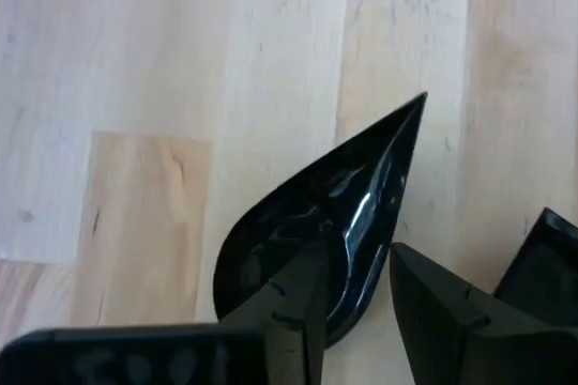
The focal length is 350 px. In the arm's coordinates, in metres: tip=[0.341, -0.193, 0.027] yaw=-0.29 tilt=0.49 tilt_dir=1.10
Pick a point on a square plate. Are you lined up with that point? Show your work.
Square plate: at (575, 280)
Going straight down, the gripper lands at: (358, 254)
Gap right in the image ≈ 0.078 m
Gap up in the image ≈ -0.010 m
Image right, in the arm's axes = (cos(yaw), sin(yaw)) = (cos(-0.29), sin(-0.29)) = (0.958, -0.286)
Image up, in the arm's axes = (-sin(yaw), cos(yaw)) = (0.286, 0.958)
Move = gap right * image right + gap up * image up = 0.078 * (0.958, -0.286) + (-0.010) * (0.286, 0.958) = (0.072, -0.032) m
New position = tip + move = (0.341, -0.193) + (0.072, -0.032) = (0.413, -0.225) m
Distance to move = sqrt(0.072^2 + (-0.032)^2) = 0.079 m
Lined up (within 0.02 m)? 0.079 >= 0.02, so no
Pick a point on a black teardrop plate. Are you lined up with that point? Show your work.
Black teardrop plate: at (306, 231)
Going straight down, the gripper lands at: (358, 254)
Gap right in the image ≈ -0.018 m
Gap up in the image ≈ 0.008 m
Image right, in the arm's axes = (cos(yaw), sin(yaw)) = (cos(-0.29), sin(-0.29)) = (0.958, -0.286)
Image up, in the arm's axes = (-sin(yaw), cos(yaw)) = (0.286, 0.958)
Move = gap right * image right + gap up * image up = -0.018 * (0.958, -0.286) + 0.008 * (0.286, 0.958) = (-0.015, 0.013) m
New position = tip + move = (0.341, -0.193) + (-0.015, 0.013) = (0.326, -0.180) m
Distance to move = sqrt((-0.015)^2 + 0.013^2) = 0.01985 m
Lined up (within 0.02 m)? 0.01985 < 0.02, so yes
